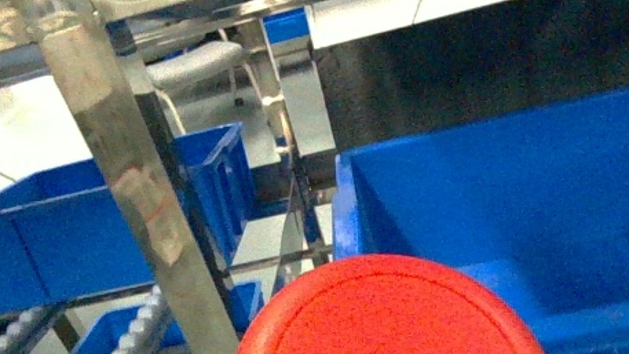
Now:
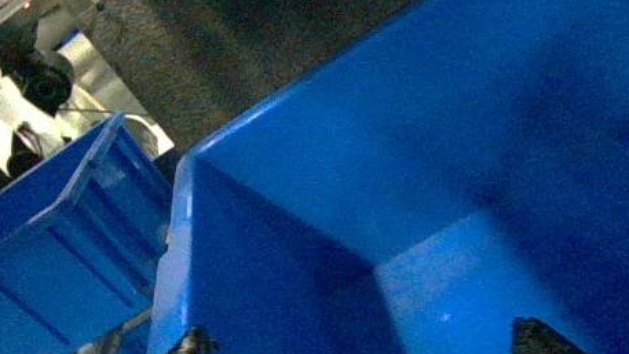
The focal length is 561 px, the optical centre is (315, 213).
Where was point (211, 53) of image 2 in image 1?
[382, 98]
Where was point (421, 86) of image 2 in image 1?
[501, 161]
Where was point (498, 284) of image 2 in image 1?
[510, 303]
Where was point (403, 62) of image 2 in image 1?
[496, 143]
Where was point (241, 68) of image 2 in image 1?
[395, 113]
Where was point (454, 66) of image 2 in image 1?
[525, 157]
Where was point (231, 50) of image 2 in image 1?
[395, 101]
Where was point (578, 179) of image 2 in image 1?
[580, 257]
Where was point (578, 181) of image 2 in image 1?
[580, 257]
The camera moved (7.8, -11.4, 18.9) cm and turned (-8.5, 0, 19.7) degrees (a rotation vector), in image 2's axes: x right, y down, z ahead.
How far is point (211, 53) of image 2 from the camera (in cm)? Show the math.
Same point in image 1: (382, 98)
Lens distortion: small
Without the rotation = (382, 98) rotated by (8.5, 0, -19.7) degrees = (326, -7)
Parallax in x = 326 − 211 = 115 px
Pixels from centre = 326 − 315 = 11 px
Depth = (focal length × move right − pixels from centre × move ahead) / parallax = (561 × 7.8 − 11 × 18.9) / 115 = (4375.8 − 207.9) / 115 = 4167.9 / 115 = 36.2 cm
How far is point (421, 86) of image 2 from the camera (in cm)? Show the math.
Same point in image 1: (501, 161)
Lens distortion: small
Without the rotation = (501, 161) rotated by (8.5, 0, -19.7) degrees = (463, 14)
Parallax in y = 14 − 86 = -72 px
Pixels from centre = 14 − 213 = -199 px
Depth = (focal length × move down − pixels from centre × move ahead) / parallax = (561 × (-11.4) − (-199) × 18.9) / (-72) = (-6395.4 − (-3761.1)) / (-72) = -2634.3 / (-72) = 36.6 cm
